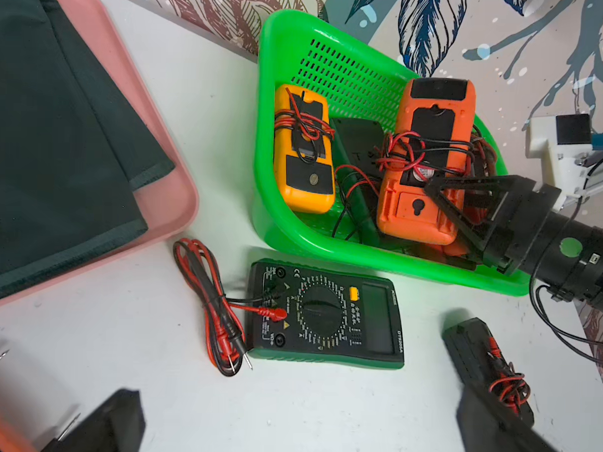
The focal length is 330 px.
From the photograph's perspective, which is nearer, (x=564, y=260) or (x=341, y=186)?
(x=564, y=260)

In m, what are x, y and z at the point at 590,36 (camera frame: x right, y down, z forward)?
(0.427, -0.263, 0.482)

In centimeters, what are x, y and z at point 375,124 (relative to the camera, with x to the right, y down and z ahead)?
(10.1, -13.0, 45.2)

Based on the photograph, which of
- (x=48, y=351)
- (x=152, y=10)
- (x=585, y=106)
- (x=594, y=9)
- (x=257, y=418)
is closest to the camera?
(x=48, y=351)

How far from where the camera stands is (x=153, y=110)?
315 millimetres

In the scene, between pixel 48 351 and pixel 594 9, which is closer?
pixel 48 351

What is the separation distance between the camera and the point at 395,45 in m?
0.49

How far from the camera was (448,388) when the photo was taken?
1.297 ft

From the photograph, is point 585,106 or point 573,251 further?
point 585,106

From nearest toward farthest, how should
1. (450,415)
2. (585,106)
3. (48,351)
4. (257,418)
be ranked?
(48,351) → (257,418) → (450,415) → (585,106)

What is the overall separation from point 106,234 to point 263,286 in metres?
0.13

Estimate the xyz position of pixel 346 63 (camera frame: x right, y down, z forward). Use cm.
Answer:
(5.5, -18.7, 40.3)

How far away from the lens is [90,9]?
32.9 cm

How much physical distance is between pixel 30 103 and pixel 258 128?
18.2cm

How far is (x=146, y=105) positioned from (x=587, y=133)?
0.40 metres

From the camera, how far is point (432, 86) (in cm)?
34.3

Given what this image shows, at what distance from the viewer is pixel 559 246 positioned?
270 mm

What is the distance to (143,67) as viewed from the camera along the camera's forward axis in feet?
1.13

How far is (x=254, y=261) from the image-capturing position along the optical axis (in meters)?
0.33

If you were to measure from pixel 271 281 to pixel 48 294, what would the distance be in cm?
16.3

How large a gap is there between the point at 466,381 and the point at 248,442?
267mm

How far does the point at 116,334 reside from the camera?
0.25 meters

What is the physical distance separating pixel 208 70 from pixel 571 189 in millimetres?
389
